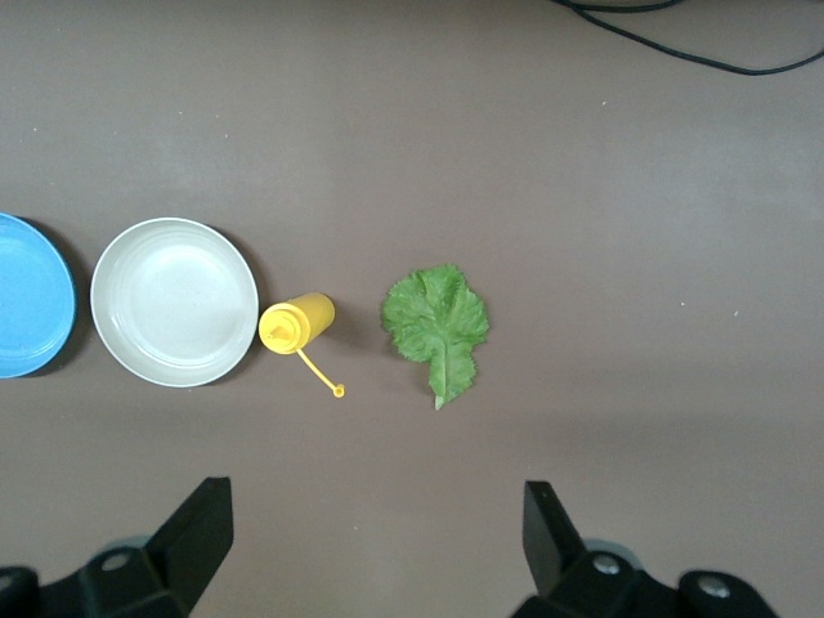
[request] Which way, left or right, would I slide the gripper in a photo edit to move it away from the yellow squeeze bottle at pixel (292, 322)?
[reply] Right
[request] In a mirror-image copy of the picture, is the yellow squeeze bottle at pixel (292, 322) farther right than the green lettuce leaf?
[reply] Yes
